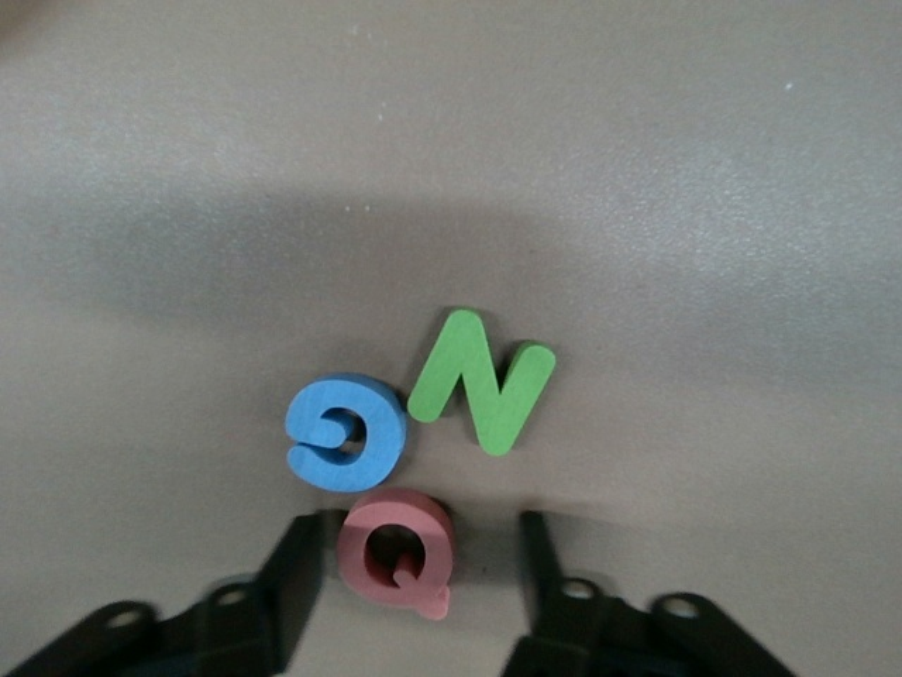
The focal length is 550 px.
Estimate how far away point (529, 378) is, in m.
0.14
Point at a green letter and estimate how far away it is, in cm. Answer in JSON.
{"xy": [458, 356], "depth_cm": 13.7}
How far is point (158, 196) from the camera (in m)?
0.14
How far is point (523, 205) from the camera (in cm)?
13.8
